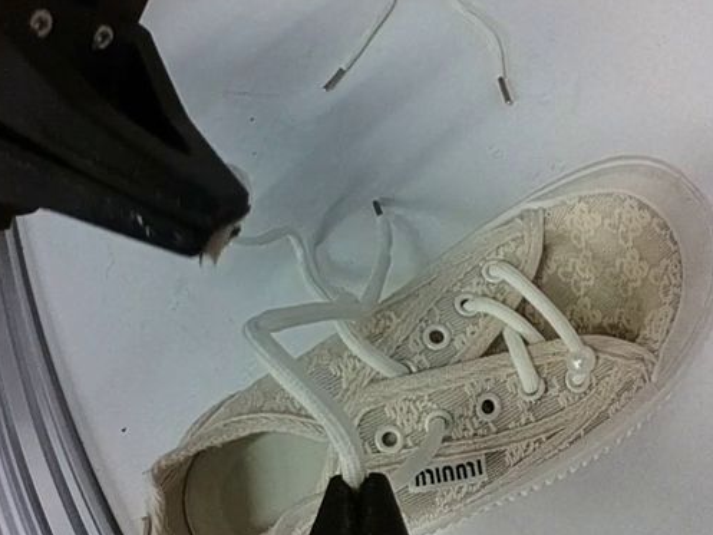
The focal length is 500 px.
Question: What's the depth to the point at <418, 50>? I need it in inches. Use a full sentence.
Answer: Along the camera's viewing axis, the point at <418, 50> is 11 in out.

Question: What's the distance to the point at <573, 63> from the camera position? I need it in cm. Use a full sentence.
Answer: The point at <573, 63> has a depth from the camera of 24 cm.

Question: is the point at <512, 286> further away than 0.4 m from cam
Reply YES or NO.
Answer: NO.

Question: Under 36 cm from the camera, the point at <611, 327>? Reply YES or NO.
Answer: YES.

